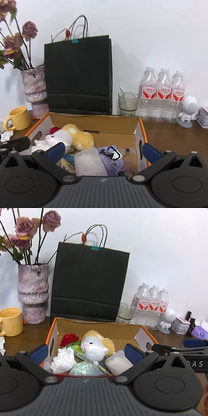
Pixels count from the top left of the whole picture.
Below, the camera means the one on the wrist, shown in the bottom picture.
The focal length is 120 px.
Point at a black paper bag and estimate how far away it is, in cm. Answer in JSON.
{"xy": [88, 283], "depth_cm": 40.6}
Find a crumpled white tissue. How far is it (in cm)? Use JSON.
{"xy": [64, 359], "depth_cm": 26.8}
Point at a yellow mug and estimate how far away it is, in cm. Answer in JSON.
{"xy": [8, 321], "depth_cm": 33.8}
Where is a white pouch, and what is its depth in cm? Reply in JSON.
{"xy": [118, 362], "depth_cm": 27.9}
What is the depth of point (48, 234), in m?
0.408
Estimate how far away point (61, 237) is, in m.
0.420
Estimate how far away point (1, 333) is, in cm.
33.3
